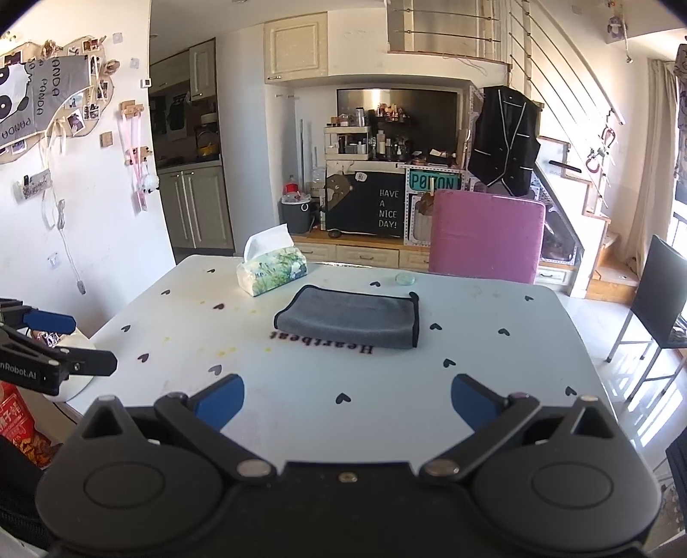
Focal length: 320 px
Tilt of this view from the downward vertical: 62 deg
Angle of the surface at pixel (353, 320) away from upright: 85 deg
